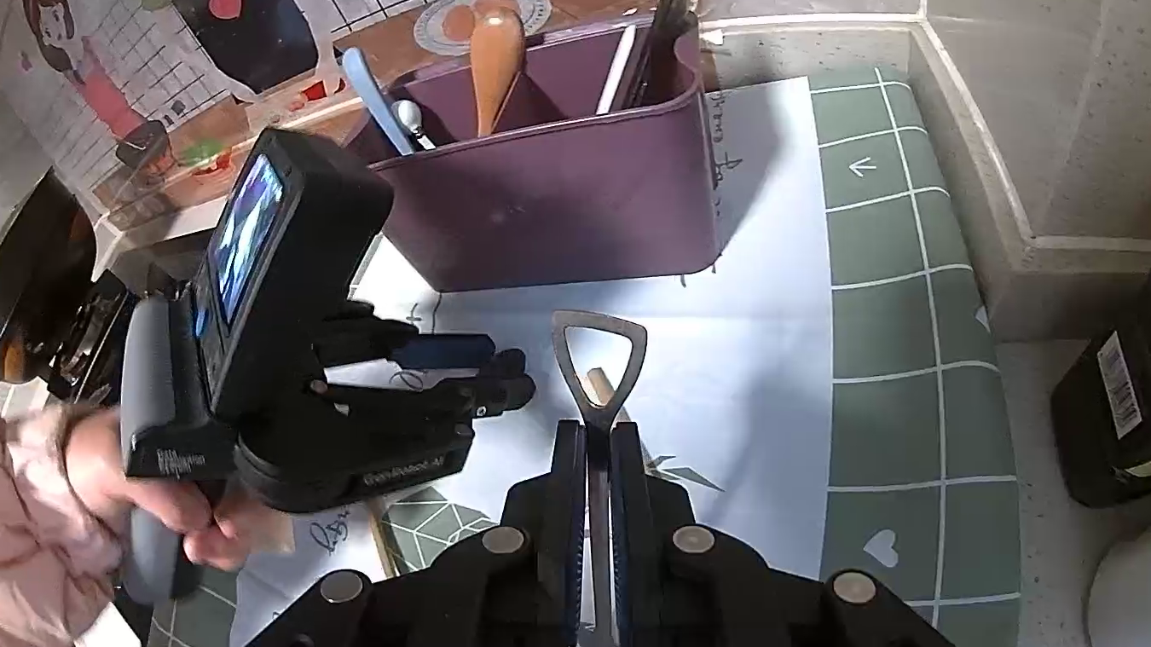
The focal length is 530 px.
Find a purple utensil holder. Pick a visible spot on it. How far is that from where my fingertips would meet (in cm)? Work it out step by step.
Where the fingertips would meet: pixel (602, 445), depth ≈ 12.9 cm
Purple utensil holder: pixel (574, 193), depth ≈ 22.8 cm
Ahead = object depth - fingertip depth = 22.8 - 12.9 = 9.9 cm
Right of the fingertips ≈ -1.2 cm
Down from the fingertips ≈ -8.4 cm
Total distance = √(ahead² + right² + down²) = √(9.9² + (-1.2)² + (-8.4)²) = 13.0 cm
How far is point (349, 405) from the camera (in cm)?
15.7
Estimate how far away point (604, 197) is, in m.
0.228
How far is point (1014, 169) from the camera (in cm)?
17.2
